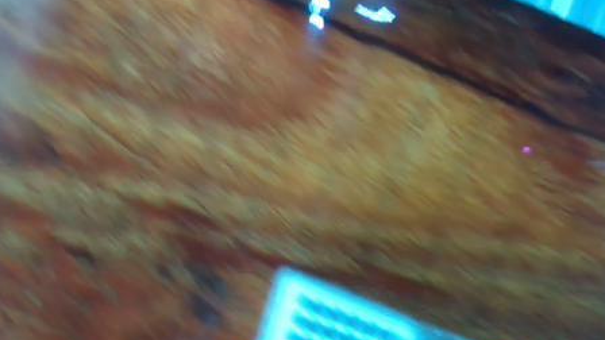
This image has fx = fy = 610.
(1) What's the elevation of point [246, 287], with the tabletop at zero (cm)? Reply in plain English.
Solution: Its height is 0.0 centimetres.
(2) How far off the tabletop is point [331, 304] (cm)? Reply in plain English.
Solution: Its height is 5.6 centimetres.
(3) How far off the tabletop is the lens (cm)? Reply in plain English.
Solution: It's 40.7 centimetres up.
